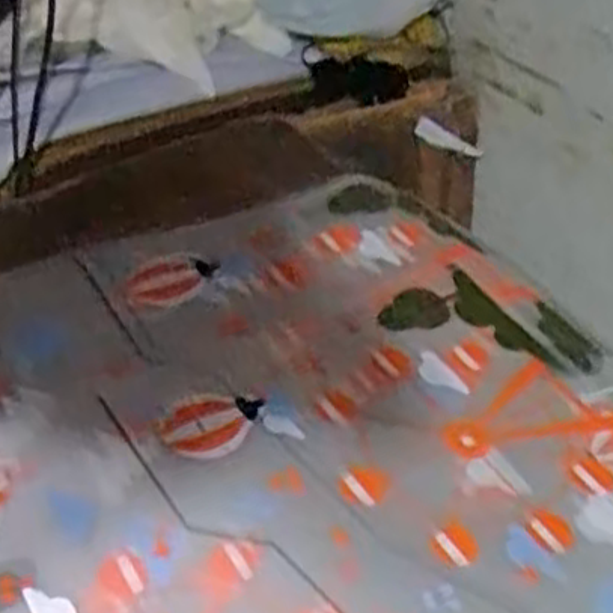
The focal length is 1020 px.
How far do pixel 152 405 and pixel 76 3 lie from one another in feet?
1.71

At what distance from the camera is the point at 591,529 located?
0.75 m

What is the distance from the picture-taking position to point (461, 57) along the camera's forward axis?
4.335 feet

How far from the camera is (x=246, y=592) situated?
2.239 feet

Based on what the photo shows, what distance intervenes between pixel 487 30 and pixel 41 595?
914 millimetres

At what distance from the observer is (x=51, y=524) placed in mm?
706

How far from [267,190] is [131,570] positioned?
0.54m

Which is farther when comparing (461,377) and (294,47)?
(294,47)

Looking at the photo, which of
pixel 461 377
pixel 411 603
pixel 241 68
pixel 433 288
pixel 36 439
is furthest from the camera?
pixel 241 68

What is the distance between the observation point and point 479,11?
1.28 meters

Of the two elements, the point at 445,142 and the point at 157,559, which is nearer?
the point at 157,559

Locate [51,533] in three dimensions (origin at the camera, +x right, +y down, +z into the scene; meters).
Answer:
(-0.175, 0.156, 0.700)

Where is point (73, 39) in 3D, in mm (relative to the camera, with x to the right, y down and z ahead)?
(-263, -300, 1142)

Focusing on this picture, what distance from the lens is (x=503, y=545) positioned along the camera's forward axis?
720mm

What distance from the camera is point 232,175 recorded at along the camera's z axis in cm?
111.5

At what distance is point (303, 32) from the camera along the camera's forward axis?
4.125 ft

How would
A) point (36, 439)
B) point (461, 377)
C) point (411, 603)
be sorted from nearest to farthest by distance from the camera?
1. point (411, 603)
2. point (36, 439)
3. point (461, 377)

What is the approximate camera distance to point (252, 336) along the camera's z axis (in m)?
0.86

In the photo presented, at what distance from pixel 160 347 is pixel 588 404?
1.156 feet

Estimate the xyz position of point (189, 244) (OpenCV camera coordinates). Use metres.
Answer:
(-0.109, -0.057, 0.943)

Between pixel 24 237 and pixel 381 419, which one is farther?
pixel 24 237

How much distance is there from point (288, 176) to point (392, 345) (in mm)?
334

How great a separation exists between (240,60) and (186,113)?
9.5 cm
